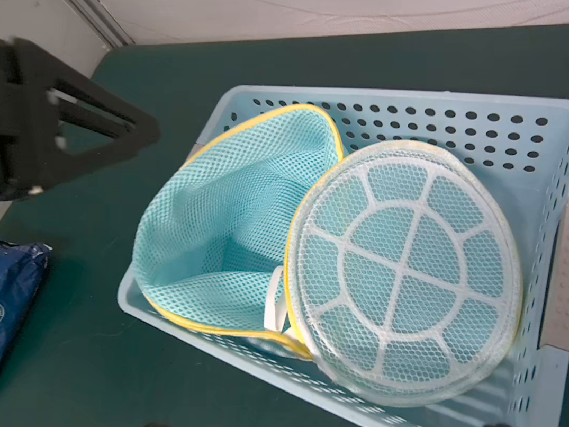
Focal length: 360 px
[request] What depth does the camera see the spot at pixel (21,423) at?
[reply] 15.2 in
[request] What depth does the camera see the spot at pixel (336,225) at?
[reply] 10.0 in
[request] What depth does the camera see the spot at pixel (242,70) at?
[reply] 20.9 in
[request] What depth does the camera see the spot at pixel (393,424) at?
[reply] 7.4 in
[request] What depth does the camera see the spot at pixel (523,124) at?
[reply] 9.8 in
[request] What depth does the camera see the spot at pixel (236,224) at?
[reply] 13.7 in
